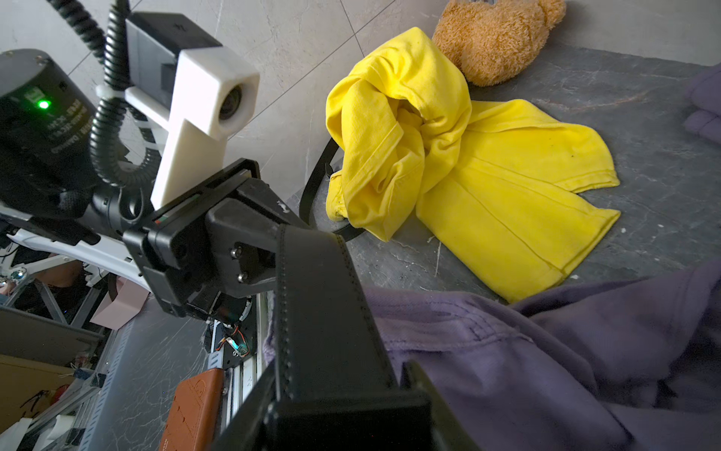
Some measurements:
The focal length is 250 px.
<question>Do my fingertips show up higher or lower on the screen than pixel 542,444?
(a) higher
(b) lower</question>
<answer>a</answer>
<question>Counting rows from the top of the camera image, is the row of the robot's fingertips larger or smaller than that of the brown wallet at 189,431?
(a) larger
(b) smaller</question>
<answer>b</answer>
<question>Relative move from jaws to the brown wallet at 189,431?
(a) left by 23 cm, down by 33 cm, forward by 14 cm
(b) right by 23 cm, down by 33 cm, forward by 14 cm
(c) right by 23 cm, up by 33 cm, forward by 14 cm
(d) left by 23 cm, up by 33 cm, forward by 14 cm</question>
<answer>a</answer>
